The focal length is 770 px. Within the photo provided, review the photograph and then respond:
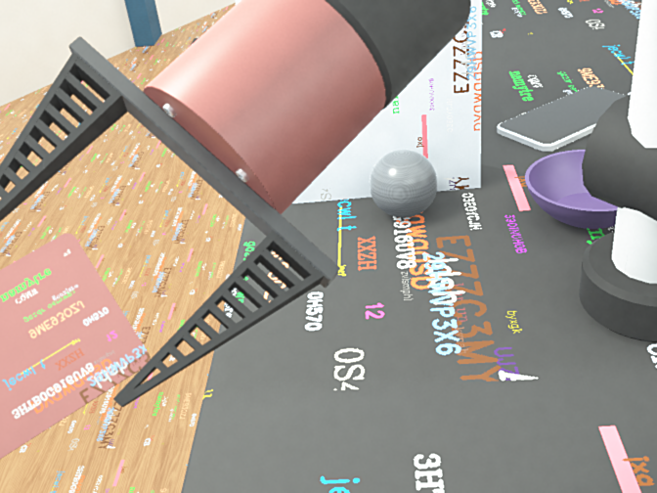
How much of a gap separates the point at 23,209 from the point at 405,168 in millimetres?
1953

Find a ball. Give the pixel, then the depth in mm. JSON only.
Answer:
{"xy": [403, 183], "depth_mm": 610}

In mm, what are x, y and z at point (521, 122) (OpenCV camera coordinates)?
(192, -123, 764)

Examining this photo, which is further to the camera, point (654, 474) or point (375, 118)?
point (375, 118)

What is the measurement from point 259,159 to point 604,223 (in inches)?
15.68

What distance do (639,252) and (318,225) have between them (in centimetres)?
26.9

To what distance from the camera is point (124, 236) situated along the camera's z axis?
211.2 centimetres

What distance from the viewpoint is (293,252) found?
0.265 metres

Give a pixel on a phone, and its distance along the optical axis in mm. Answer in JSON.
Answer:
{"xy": [559, 119], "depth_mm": 761}

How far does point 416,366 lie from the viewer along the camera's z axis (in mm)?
490

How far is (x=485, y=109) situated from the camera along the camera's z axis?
2.695 feet

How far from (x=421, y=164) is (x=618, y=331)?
0.206 metres

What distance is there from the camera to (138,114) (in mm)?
278

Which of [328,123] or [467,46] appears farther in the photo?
[467,46]

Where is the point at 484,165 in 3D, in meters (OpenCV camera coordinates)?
(0.145, -0.075, 0.712)

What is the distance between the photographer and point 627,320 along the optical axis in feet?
1.579

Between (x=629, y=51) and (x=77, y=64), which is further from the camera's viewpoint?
(x=629, y=51)

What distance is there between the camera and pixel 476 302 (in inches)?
21.21

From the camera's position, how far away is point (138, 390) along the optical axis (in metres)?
0.253
